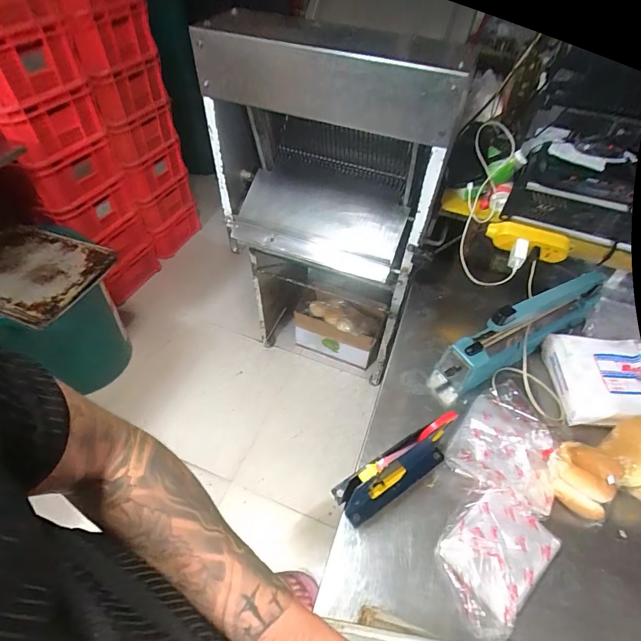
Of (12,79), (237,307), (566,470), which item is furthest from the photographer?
(237,307)

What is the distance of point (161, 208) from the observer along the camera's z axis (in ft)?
5.990

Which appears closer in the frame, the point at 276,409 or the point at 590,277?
the point at 590,277

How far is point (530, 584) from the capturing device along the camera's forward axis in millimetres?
561

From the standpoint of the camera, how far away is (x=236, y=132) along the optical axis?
1.058 m

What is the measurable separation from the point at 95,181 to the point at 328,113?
1.079 metres

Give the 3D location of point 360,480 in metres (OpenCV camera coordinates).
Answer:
(0.057, 0.224, 0.539)

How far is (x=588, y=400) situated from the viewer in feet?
2.361

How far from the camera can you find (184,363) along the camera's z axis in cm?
165.8

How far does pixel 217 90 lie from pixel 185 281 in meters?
1.238

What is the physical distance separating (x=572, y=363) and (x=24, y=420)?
860 millimetres

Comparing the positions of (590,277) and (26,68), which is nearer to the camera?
(590,277)

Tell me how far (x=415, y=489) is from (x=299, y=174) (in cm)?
82.9

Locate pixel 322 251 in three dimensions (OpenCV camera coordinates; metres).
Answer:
(0.004, -0.179, 1.004)

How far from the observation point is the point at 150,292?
1.846 meters

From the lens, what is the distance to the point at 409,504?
650mm

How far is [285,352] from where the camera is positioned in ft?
5.508

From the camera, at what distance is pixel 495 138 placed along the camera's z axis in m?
0.955

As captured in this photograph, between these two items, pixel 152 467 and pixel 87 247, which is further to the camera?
pixel 87 247

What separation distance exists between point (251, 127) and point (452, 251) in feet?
2.013

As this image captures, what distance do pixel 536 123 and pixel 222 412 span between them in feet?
4.373

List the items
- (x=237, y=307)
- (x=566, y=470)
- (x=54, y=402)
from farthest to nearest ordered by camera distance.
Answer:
(x=237, y=307) > (x=566, y=470) > (x=54, y=402)

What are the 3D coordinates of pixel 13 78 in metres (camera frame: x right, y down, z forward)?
(-0.877, -0.692, 1.101)
